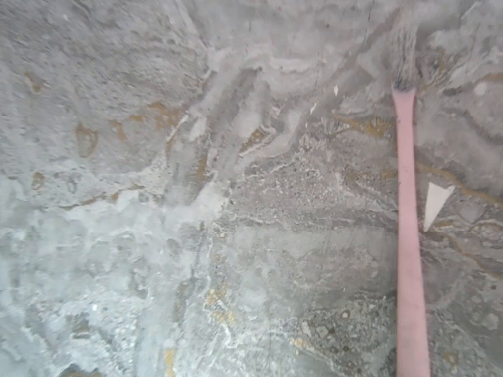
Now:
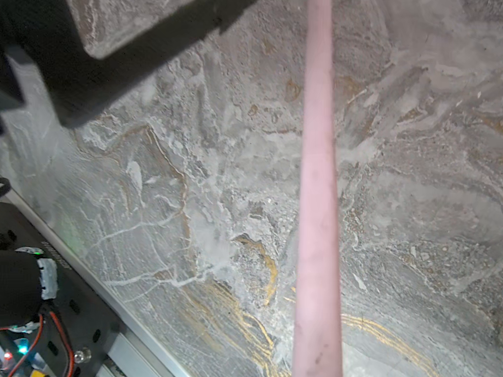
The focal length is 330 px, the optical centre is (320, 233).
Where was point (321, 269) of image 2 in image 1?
moved
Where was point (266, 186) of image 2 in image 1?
[85, 286]
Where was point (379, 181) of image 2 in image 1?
[237, 242]
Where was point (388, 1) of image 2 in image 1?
out of view
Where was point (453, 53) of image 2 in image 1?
[289, 39]
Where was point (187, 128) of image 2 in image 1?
out of view
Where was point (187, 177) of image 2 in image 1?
out of view
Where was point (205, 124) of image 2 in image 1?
out of view
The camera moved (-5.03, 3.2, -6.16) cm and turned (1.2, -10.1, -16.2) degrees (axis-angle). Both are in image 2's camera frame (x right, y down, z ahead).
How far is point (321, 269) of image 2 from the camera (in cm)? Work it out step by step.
Match in image 1: it moved, so can't triangulate
Depth by eye ≈ 9.6 cm
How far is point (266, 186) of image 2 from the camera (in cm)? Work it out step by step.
Match in image 1: (85, 286)
Lens distortion: small
Corrected for the turn = (85, 286) rotated by (-1.2, 10.1, 16.2) degrees = (157, 234)
Disparity in x = 157 - 266 = -109 px
Pixels from centre = 157 - 320 = -163 px
Depth = (focal length * move right - pixels from centre * move ahead) / disparity = (330 * (-5.03) - (-163) * (-6.16)) / (-109) = (-1659.9 - 1004.08) / (-109) = -2663.98 / (-109) = 24.4 cm
